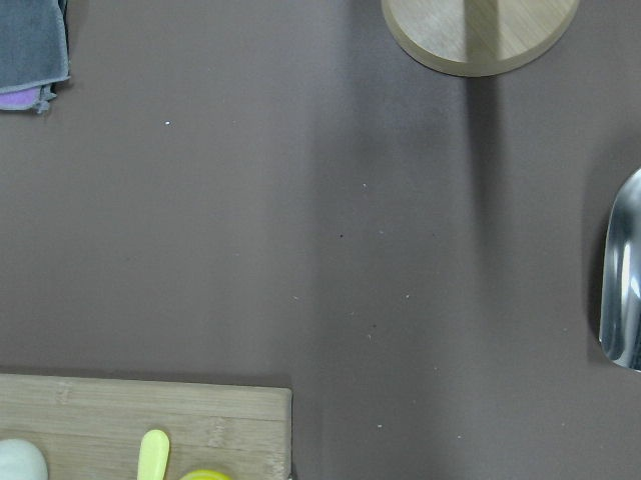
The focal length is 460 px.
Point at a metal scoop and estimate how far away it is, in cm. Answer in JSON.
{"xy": [619, 335], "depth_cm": 30.0}
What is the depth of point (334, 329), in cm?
35.5
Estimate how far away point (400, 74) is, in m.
0.37
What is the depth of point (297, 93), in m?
0.39
